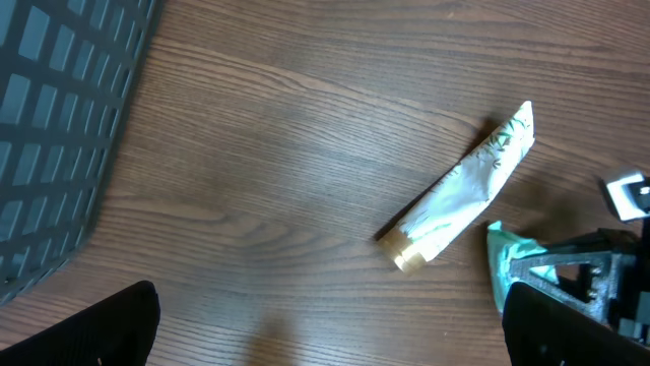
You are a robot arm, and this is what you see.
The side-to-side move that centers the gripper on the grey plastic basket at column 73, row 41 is 16.3 cm to the left.
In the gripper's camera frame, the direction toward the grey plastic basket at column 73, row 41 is up.
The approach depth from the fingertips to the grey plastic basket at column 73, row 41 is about 15.9 cm.
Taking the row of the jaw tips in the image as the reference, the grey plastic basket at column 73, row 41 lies above it.
